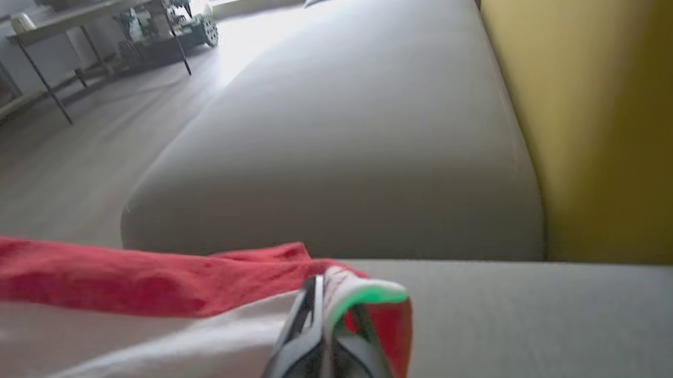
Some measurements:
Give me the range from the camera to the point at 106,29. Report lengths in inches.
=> 99.3
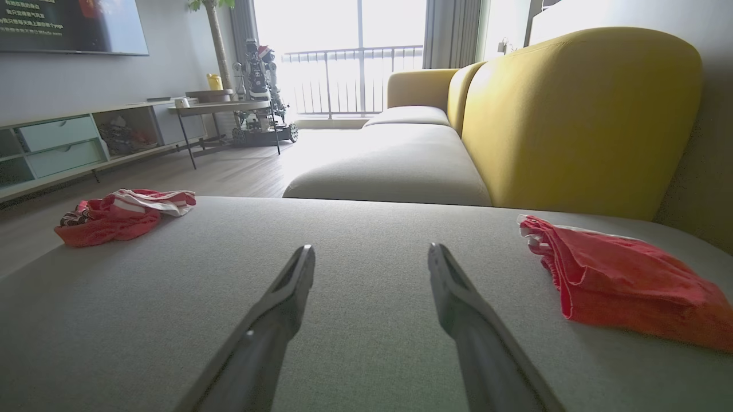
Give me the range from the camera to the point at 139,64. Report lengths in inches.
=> 91.6
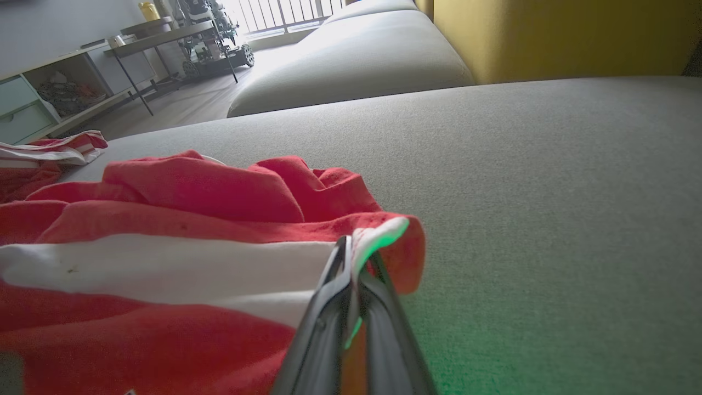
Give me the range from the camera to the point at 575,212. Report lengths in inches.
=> 6.2
